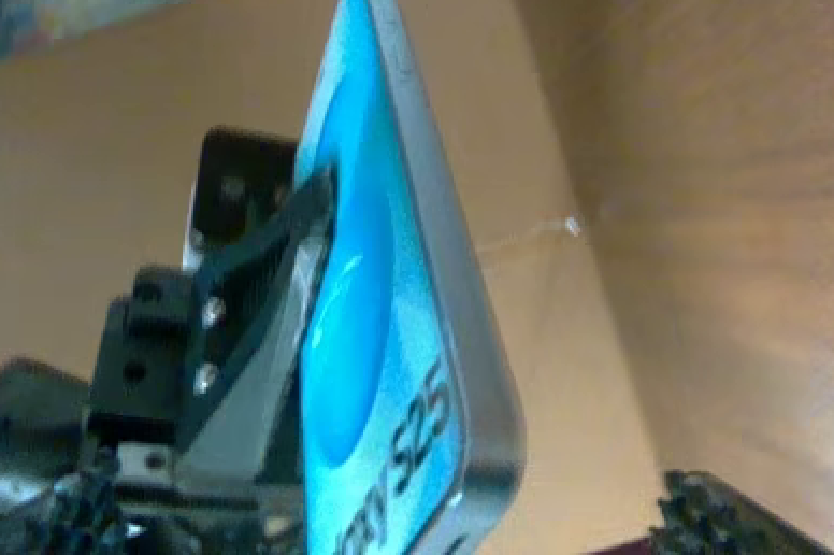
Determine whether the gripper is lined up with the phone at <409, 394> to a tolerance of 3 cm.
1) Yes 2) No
1)
